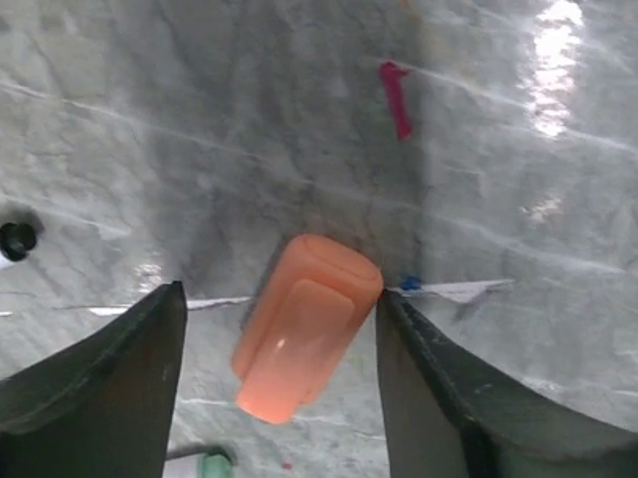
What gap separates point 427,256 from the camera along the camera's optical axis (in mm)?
146

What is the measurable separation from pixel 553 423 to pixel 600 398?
0.102 metres

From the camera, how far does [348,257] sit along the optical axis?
137 millimetres

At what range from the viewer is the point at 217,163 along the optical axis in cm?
13.8

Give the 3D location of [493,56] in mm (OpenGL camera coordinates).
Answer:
(35, 36, -122)

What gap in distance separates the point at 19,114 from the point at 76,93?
0.050 ft

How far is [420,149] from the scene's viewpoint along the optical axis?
0.133 meters

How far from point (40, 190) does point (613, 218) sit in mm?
132

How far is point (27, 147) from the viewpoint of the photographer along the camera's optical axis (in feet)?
0.460

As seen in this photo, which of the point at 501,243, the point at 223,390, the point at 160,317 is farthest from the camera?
the point at 223,390

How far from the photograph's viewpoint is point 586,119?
0.127 metres

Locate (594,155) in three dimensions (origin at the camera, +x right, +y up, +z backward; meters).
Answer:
(0.058, 0.018, -0.131)

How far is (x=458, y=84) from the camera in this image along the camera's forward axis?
126mm

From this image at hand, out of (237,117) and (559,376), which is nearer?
(237,117)

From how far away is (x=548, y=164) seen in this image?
133 mm

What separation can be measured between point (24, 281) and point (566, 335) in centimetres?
13.8

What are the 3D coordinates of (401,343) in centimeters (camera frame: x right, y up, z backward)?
(1.4, -1.8, -10.9)

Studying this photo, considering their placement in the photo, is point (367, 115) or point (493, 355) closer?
point (367, 115)

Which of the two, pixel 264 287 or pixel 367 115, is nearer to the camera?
pixel 367 115

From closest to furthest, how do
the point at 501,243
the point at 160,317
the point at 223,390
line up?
the point at 160,317 → the point at 501,243 → the point at 223,390

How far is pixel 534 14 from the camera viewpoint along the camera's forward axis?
0.387 ft

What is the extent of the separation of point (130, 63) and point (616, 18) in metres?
0.097

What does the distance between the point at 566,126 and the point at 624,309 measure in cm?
5.0
